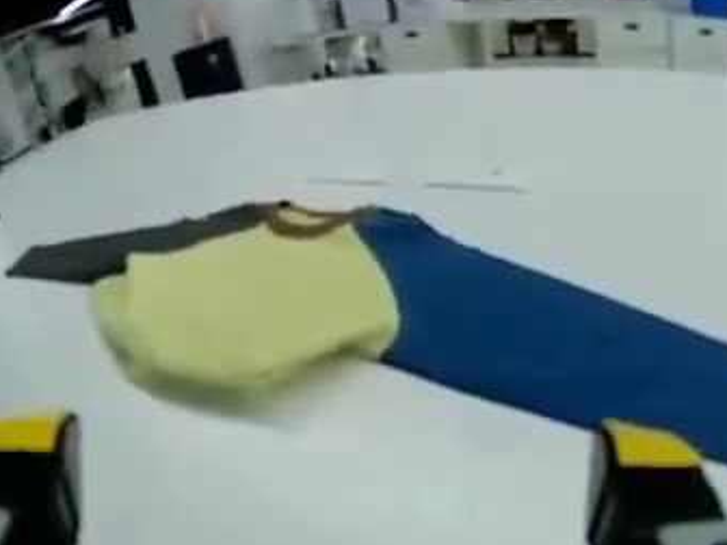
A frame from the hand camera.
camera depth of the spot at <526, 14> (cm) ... 199
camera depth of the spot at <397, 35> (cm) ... 226
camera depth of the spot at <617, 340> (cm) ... 29
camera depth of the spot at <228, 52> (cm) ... 256
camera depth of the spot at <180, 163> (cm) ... 81
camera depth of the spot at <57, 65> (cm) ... 465
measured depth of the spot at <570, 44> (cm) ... 377
